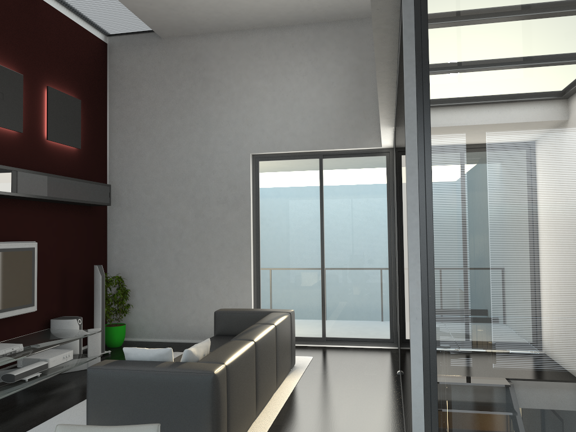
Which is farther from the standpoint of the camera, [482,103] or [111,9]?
[111,9]

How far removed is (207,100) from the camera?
729 cm

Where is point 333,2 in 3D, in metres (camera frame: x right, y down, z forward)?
(0.59, -2.74, 6.40)

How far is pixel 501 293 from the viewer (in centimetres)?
215

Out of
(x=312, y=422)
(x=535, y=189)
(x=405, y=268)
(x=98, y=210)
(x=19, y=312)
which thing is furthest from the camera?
(x=98, y=210)

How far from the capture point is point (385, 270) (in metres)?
6.82

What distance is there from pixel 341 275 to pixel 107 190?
11.4 ft

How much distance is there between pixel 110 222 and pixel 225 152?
207 centimetres

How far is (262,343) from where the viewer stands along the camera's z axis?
4.30m

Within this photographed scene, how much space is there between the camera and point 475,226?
7.15ft

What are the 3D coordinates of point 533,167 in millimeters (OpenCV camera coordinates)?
(1054, -209, 2142)

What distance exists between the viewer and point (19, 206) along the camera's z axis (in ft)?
18.9

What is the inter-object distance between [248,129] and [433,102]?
16.8ft

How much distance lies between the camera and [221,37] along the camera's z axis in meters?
7.28

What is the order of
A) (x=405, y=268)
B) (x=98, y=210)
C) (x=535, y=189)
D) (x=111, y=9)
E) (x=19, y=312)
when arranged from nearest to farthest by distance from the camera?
(x=535, y=189) → (x=405, y=268) → (x=19, y=312) → (x=111, y=9) → (x=98, y=210)

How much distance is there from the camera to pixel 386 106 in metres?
4.62

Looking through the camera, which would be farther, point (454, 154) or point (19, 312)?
point (19, 312)

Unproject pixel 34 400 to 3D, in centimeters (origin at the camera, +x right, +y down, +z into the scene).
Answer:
(-239, 174, 470)

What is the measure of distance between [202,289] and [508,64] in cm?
574

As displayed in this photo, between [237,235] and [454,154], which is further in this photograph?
[237,235]

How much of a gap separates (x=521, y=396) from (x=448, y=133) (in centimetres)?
117

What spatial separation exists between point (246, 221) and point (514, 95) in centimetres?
522

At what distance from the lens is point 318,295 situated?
6962 millimetres
